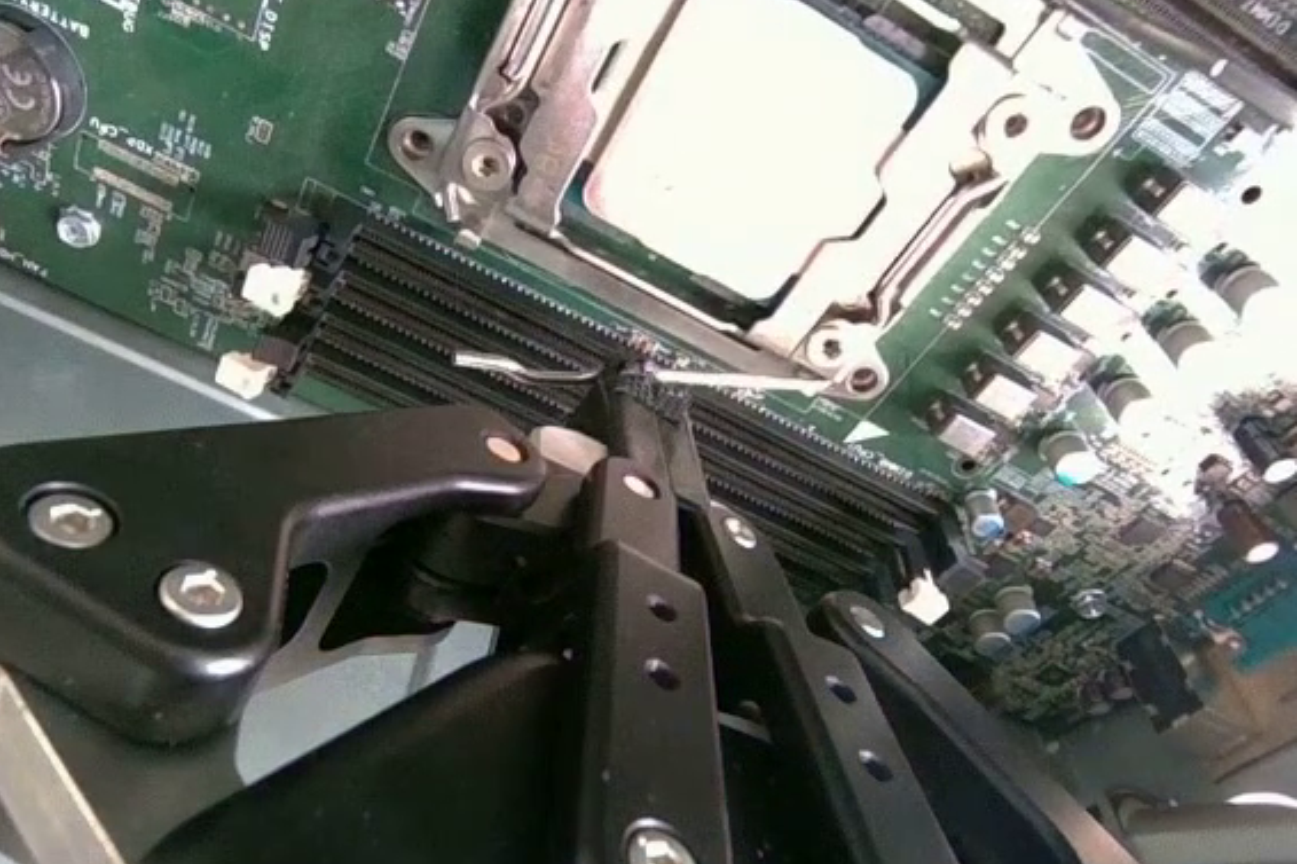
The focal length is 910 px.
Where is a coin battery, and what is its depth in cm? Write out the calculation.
Position in the image: (3, 69)
Endpoints: (2, 8), (18, 147)
Apparent span = sqrt((18 - 2)^2 + (147 - 8)^2) = 140 px
Real span: about 2.2 cm
Depth = focal length * real span / apparent span = 910 * 2.2 / 140 = 14.3 cm
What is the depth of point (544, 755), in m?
0.078
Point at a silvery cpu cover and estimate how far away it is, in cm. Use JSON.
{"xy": [988, 138], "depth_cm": 14.0}
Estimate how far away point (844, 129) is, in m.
0.140
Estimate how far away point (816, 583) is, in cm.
20.8
